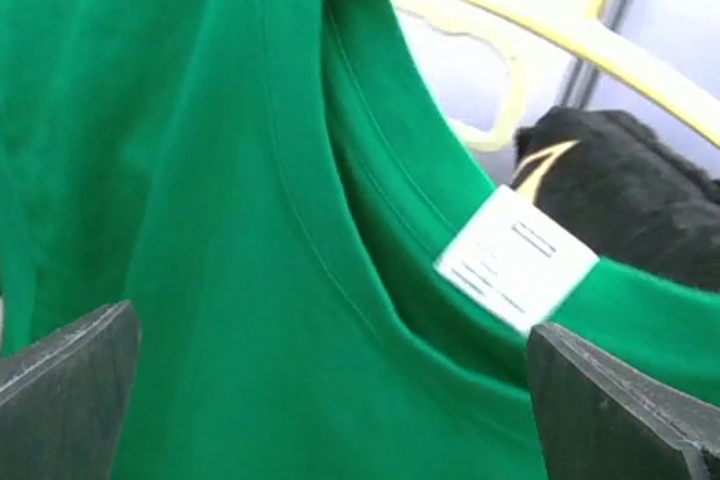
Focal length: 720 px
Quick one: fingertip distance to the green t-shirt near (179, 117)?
About 9.6 cm from the green t-shirt.
